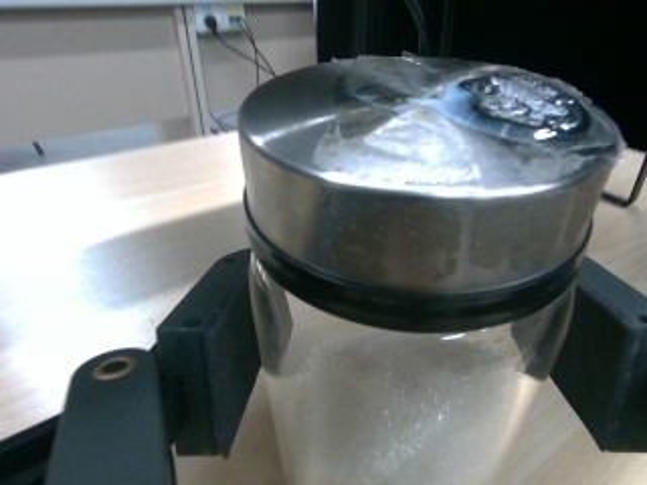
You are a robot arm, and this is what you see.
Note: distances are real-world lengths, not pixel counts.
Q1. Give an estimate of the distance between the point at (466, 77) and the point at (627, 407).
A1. Roughly 6.2 centimetres.

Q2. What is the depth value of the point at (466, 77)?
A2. Roughly 7.0 centimetres.

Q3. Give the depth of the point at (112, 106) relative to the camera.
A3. Roughly 130.5 centimetres.

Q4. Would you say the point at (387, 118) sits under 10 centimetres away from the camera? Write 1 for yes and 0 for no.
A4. 1

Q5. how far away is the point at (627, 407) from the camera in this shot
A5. Roughly 7.0 centimetres.

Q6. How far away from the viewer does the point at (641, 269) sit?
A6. Roughly 23.4 centimetres.

